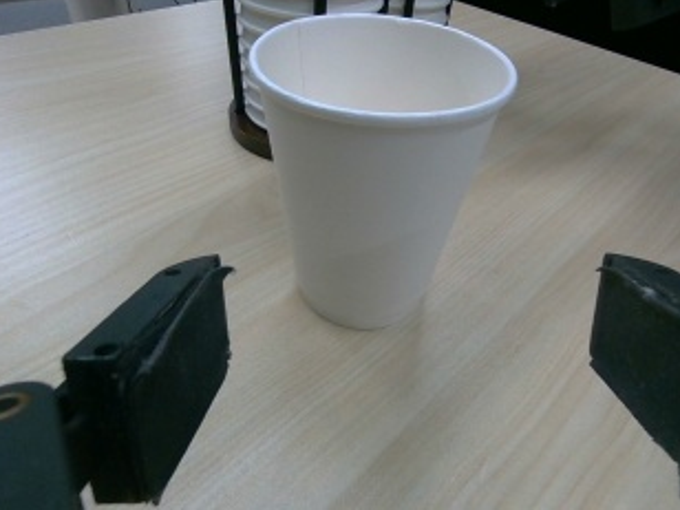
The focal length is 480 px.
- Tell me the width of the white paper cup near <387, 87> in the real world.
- 7.0cm
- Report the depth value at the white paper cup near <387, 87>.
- 19.9cm
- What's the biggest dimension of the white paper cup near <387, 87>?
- 10.9cm
